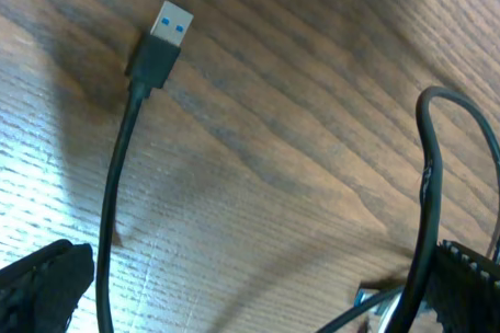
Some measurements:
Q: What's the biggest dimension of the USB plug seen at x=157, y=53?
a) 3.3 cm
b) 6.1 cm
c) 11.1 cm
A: a) 3.3 cm
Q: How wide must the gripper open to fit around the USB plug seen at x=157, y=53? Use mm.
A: 14 mm.
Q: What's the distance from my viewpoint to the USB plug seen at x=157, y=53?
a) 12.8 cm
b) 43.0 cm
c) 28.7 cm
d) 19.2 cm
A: a) 12.8 cm
